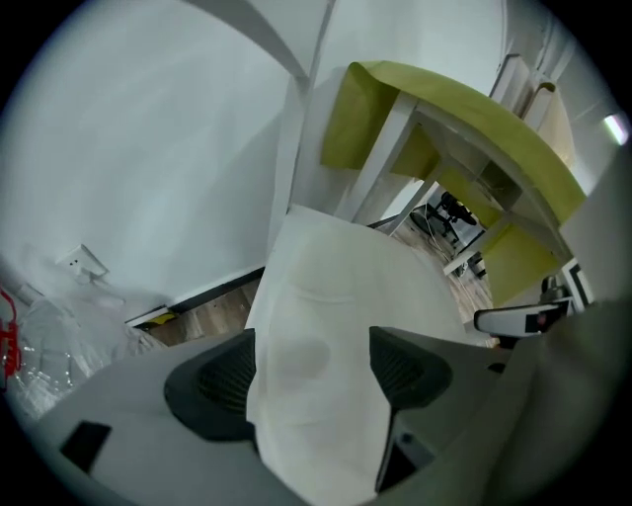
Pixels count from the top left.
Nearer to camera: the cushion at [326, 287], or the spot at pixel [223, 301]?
The cushion at [326, 287] is in front.
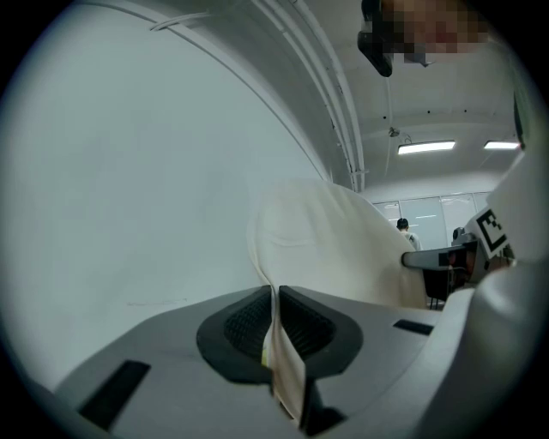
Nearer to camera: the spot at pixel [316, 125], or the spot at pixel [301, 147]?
The spot at pixel [301, 147] is in front.
